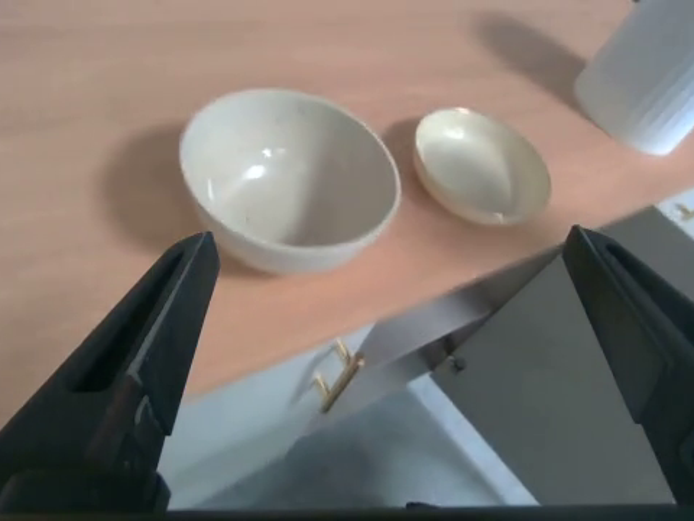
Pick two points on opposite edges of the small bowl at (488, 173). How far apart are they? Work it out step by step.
Actual span ≈ 14.2 cm
Endpoints: (415, 137), (547, 203)
Span in pixels = √((547 - 415)² + (203 - 137)²) = 148 px
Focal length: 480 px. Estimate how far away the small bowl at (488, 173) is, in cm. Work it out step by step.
Depth = focal length × actual span / span in pixels = 480 × 14.2 / 148 = 46.1 cm
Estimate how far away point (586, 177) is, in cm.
54.5
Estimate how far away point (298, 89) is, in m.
0.47
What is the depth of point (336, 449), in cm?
107.3
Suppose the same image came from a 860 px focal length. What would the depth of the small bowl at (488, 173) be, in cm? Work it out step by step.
Depth = focal length × actual span / span in pixels = 860 × 14.2 / 148 = 82.5 cm
